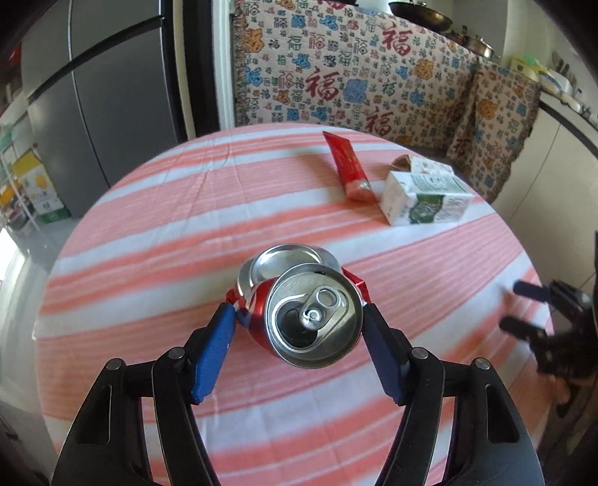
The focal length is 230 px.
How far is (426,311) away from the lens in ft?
0.51

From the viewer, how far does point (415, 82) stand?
1.821ft

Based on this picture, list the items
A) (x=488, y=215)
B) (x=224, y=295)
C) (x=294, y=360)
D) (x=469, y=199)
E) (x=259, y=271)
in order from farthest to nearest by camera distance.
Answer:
(x=488, y=215) → (x=469, y=199) → (x=224, y=295) → (x=259, y=271) → (x=294, y=360)

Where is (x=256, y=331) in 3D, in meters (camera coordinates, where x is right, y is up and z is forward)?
(-0.018, -0.037, 0.096)

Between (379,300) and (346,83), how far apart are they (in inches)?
27.70

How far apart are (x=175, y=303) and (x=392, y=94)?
0.83m

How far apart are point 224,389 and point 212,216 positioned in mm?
151

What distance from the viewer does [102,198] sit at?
0.711 ft

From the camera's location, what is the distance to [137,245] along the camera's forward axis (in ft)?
0.58

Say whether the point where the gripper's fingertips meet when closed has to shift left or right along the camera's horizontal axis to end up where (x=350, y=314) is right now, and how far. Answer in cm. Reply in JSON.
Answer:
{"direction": "right", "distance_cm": 2.4}

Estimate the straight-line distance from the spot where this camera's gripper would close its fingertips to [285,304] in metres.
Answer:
0.04

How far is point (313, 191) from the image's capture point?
23.7cm

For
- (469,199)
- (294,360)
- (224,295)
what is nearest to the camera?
(294,360)

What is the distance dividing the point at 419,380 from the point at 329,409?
80 mm

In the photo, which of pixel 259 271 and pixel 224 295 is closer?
pixel 259 271

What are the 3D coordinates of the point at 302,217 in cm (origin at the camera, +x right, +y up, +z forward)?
(0.6, 2.8, 21.1)

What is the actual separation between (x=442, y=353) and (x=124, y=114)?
91.9 centimetres

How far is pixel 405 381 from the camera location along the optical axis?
58mm

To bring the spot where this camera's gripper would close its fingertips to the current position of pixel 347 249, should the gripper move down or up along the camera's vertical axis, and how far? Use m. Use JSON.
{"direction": "up", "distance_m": 0.034}

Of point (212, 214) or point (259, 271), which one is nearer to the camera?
point (259, 271)

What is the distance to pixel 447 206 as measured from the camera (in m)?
0.20

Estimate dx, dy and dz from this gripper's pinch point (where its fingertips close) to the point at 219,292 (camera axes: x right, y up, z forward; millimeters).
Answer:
(-55, 3, 25)

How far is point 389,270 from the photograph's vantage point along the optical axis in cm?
18.0

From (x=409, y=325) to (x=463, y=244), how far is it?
0.13 metres

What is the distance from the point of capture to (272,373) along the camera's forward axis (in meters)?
0.12

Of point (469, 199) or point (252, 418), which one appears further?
point (469, 199)

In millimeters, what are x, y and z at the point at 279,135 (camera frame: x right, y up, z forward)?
(-26, 172, 323)
